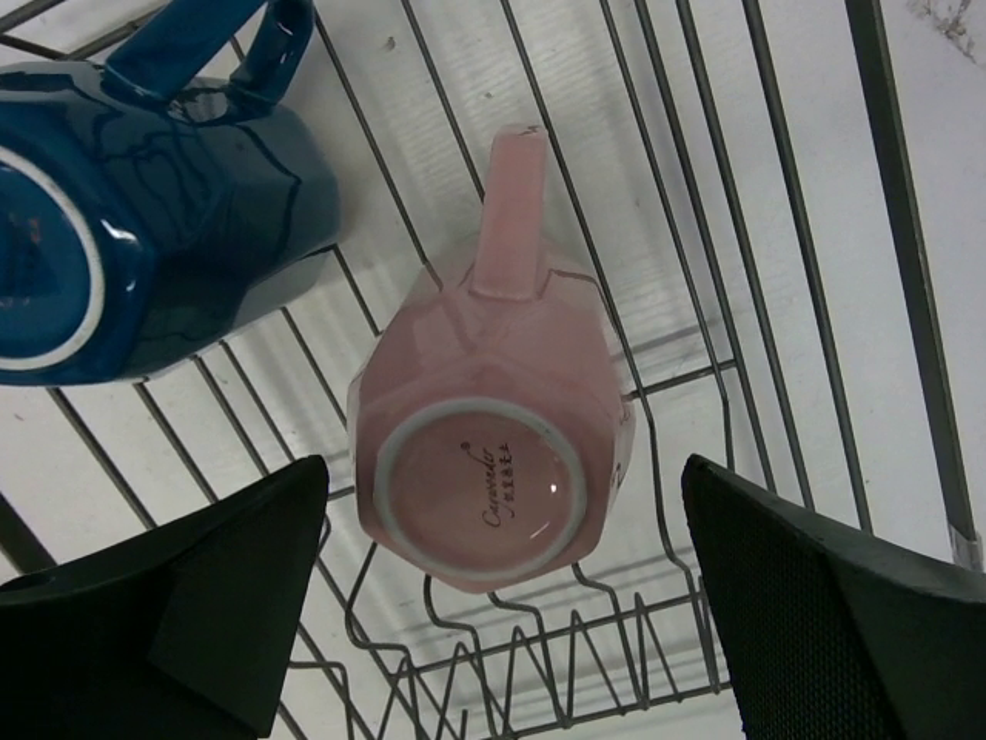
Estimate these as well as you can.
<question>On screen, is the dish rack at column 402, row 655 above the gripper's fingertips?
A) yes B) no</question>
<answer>B)</answer>
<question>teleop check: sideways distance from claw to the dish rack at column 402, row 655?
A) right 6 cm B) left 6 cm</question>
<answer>B)</answer>
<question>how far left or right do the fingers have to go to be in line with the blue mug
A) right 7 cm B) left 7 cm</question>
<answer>B)</answer>
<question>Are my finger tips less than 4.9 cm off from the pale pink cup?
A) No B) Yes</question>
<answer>B)</answer>
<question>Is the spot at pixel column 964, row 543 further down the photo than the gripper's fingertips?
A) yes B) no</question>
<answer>A)</answer>
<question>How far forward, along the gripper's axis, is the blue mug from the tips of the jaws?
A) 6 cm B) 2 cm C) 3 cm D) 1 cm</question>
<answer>C)</answer>
